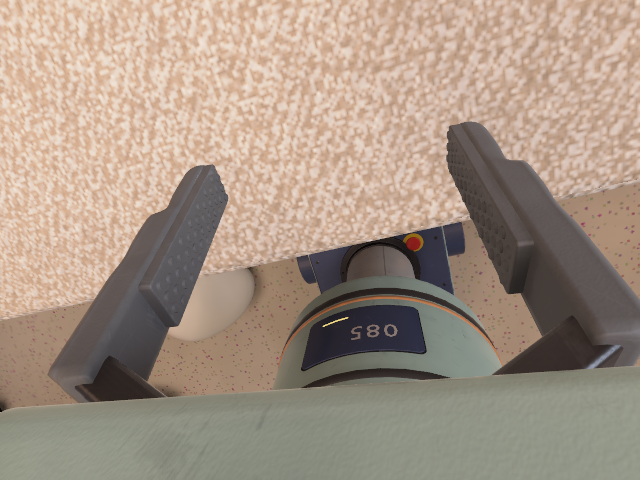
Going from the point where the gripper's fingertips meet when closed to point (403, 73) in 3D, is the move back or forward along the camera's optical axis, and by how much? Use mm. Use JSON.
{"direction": "forward", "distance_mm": 107}

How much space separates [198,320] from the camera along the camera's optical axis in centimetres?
111.5

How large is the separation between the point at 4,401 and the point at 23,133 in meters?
2.01

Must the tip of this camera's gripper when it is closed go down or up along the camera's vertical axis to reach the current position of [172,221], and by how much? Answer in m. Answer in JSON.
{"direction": "down", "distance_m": 0.021}

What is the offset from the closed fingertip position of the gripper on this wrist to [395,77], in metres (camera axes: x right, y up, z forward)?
(0.045, 0.078, 0.108)

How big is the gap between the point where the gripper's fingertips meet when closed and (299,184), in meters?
0.15

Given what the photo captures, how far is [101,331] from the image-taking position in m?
0.08

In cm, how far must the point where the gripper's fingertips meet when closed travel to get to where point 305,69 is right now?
14.2

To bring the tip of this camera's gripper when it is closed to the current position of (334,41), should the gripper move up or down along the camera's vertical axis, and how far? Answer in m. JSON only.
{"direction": "up", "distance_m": 0.100}

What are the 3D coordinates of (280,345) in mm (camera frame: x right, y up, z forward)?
(-145, -387, 1362)

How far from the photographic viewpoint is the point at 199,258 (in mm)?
112

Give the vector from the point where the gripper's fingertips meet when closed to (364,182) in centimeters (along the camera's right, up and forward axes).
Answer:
(2.9, 1.5, 13.8)

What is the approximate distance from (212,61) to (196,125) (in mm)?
45

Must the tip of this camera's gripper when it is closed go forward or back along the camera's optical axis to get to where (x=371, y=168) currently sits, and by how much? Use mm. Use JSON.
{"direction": "forward", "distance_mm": 133}

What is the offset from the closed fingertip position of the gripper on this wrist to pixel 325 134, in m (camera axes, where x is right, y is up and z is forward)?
(0.000, 0.047, 0.128)

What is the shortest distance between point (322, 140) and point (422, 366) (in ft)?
0.84

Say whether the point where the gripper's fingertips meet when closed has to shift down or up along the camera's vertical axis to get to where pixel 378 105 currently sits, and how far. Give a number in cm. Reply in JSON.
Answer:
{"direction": "up", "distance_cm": 6.3}

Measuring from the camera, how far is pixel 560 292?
0.07 meters

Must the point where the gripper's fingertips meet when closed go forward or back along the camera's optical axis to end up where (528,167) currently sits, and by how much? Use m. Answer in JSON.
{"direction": "back", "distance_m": 0.038}

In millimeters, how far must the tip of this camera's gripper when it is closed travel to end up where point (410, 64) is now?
145
